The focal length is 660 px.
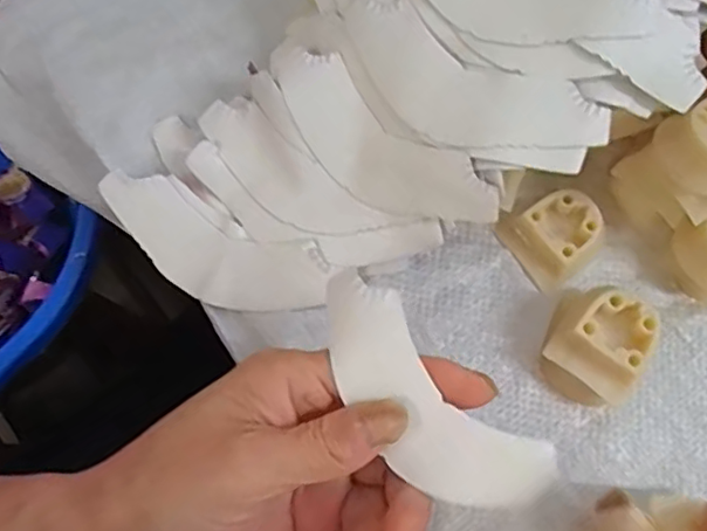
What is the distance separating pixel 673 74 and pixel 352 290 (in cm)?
14.3

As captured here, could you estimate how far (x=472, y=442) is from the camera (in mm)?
219

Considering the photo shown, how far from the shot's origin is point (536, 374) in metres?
0.28

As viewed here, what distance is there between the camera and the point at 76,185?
347mm

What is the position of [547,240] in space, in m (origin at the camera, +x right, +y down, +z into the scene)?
(0.087, -0.011, 0.289)

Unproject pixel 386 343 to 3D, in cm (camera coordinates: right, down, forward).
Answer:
(1.2, 2.6, 22.2)

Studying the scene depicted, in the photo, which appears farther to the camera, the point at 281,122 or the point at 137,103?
the point at 137,103

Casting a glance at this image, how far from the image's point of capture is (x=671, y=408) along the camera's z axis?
0.910 ft

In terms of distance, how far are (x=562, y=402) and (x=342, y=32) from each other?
18.6 centimetres

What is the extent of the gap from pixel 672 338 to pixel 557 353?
61 mm

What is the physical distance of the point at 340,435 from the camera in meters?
0.21

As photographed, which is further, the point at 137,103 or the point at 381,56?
the point at 137,103

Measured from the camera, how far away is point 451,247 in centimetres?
30.1

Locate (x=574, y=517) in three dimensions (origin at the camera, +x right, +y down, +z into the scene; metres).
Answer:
(0.090, 0.103, 0.262)

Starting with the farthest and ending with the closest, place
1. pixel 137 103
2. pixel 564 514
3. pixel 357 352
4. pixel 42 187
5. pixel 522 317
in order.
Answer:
pixel 42 187 → pixel 137 103 → pixel 522 317 → pixel 564 514 → pixel 357 352

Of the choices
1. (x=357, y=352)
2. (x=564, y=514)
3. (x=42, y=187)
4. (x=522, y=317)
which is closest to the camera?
(x=357, y=352)

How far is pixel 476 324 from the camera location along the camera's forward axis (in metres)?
0.29

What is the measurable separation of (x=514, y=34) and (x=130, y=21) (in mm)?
200

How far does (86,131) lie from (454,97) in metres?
0.18

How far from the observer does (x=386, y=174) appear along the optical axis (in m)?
0.27

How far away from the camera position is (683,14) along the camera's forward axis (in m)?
0.24

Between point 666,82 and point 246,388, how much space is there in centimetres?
18.8

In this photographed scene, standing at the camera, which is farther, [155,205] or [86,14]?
[86,14]
